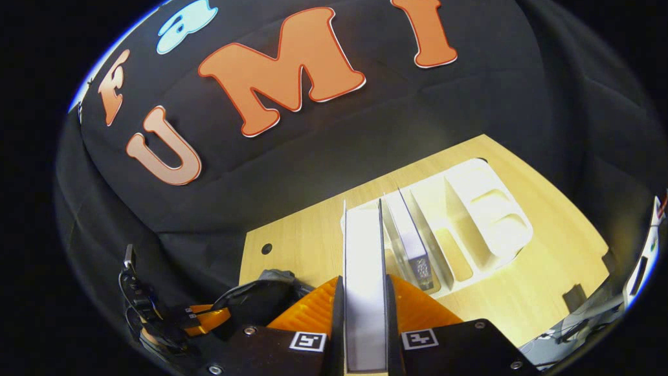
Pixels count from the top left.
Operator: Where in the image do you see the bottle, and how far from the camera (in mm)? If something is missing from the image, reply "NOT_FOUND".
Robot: NOT_FOUND
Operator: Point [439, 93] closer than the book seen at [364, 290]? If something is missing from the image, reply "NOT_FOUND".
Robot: no
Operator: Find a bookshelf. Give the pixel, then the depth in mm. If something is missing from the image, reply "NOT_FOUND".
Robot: [455, 232], 452 mm
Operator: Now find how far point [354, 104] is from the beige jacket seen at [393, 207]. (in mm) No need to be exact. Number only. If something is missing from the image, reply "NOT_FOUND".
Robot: NOT_FOUND
